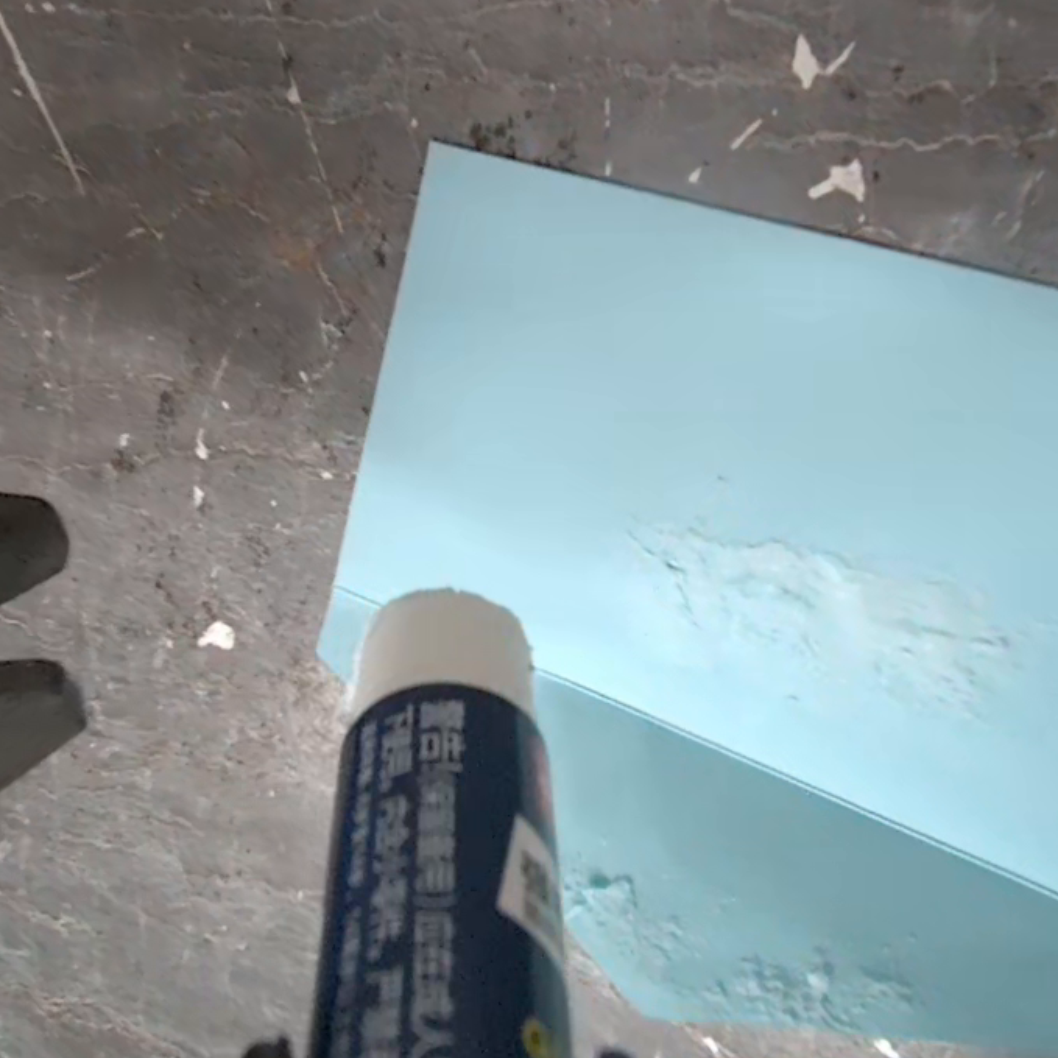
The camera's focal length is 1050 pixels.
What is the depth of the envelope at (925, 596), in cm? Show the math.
Actual span ≈ 16.0 cm
Edges: (826, 1027), (1000, 276)
Apparent span = √((1000 - 826)² + (1027 - 276)²) = 771 px
Depth = focal length × actual span / apparent span = 1050 × 16.0 / 771 = 21.8 cm
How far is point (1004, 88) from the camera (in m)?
0.205
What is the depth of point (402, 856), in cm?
10.2
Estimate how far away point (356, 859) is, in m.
0.105
